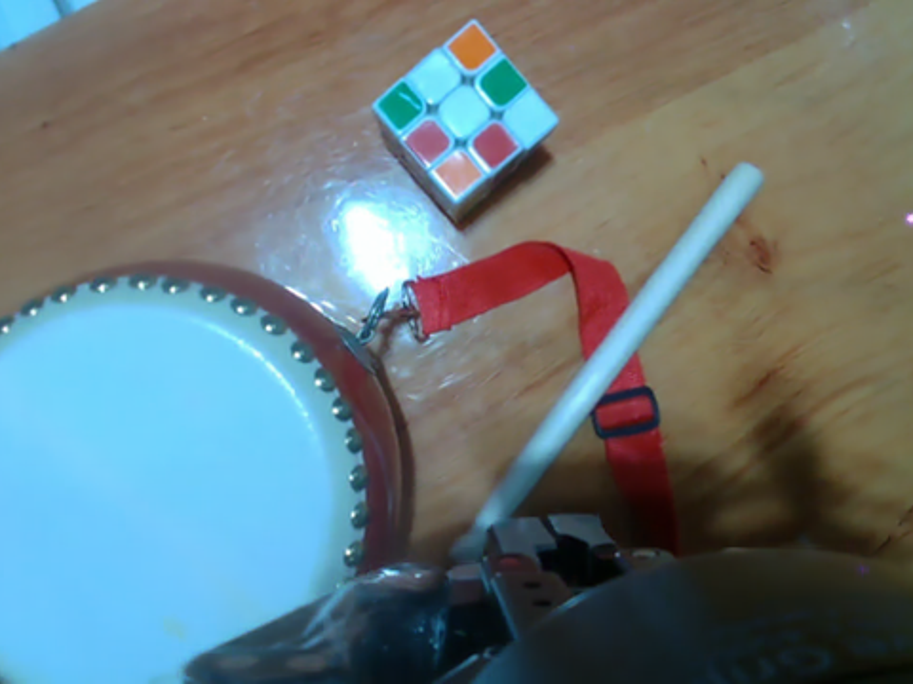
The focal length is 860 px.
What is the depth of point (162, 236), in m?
0.41
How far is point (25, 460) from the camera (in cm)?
29.9
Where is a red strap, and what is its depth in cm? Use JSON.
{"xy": [501, 278], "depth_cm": 40.4}
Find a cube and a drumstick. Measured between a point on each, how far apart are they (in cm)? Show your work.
Cube: pixel (466, 116), depth ≈ 35.2 cm
Drumstick: pixel (737, 190), depth ≈ 39.1 cm
Offset across the image ≈ 12.8 cm
Depth offset = 39.1 − 35.2 = 3.9 cm
Total distance = √(offset across the image² + depth offset²) = √(12.8² + 3.9²) = 13.4 cm
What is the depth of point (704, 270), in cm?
40.3
